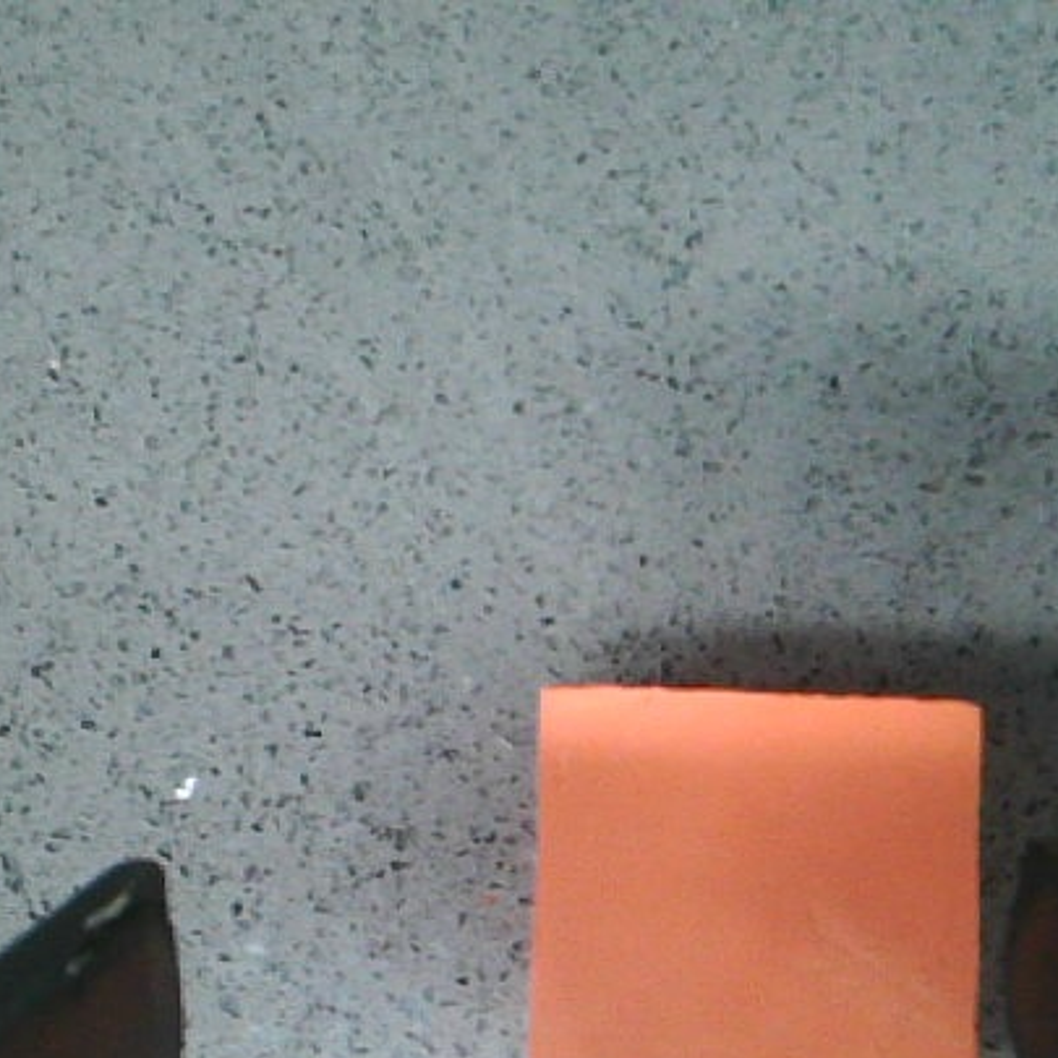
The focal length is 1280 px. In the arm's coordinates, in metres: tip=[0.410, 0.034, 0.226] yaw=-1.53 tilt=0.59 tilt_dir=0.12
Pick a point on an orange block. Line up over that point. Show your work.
Orange block: at (758, 907)
Spot straight below the gripper: (642, 934)
Error right in the picture ≈ 0.015 m
Error up in the picture ≈ 0.003 m
Picture right, in the arm's axes = (cos(yaw), sin(yaw)) = (cos(-1.53), sin(-1.53)) = (0.041, -0.999)
Picture up, in the arm's axes = (-sin(yaw), cos(yaw)) = (0.999, 0.041)
Move = error right * picture right + error up * picture up = 0.015 * (0.041, -0.999) + 0.003 * (0.999, 0.041) = (0.004, -0.015) m
Target = tip + move = (0.410, 0.034) + (0.004, -0.015) = (0.414, 0.019) m
Length of the move = sqrt(0.004^2 + (-0.015)^2) = 0.016 m
Lined up before moving (within 0.02 m)? 0.016 < 0.02, so yes
